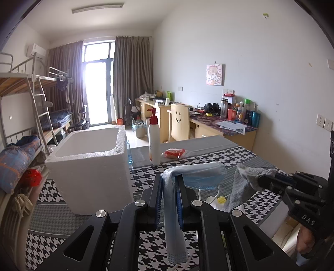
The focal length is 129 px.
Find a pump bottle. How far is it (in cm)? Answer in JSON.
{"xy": [154, 141], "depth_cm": 42.2}
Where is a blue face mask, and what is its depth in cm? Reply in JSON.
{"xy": [194, 177], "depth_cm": 12.6}
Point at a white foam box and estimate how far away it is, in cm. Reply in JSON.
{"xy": [89, 163], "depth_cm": 18.8}
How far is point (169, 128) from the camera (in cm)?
166.7
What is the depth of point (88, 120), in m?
3.22
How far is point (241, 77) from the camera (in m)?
1.09
